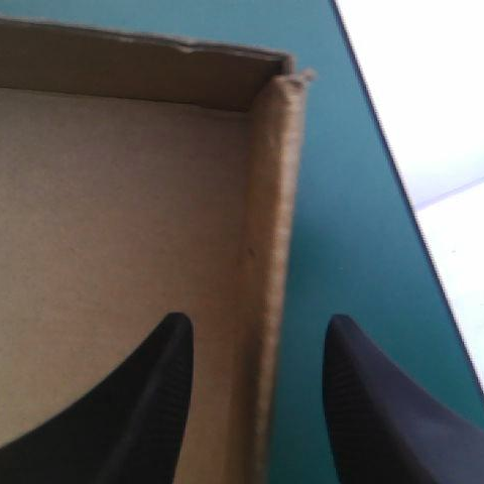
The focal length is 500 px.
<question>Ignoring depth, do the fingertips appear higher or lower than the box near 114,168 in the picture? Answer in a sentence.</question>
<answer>In the picture, the fingertips appear lower than the box near 114,168.</answer>
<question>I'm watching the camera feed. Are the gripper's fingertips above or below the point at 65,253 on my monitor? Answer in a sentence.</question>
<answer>In the camera image, the gripper's fingertips are below the point at 65,253.</answer>
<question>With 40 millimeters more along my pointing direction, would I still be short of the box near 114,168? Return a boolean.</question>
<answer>true</answer>
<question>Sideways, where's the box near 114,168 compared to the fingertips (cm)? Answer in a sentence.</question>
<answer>The TCP must translate sideways to align with the box near 114,168, by 5.6 centimeters left.</answer>
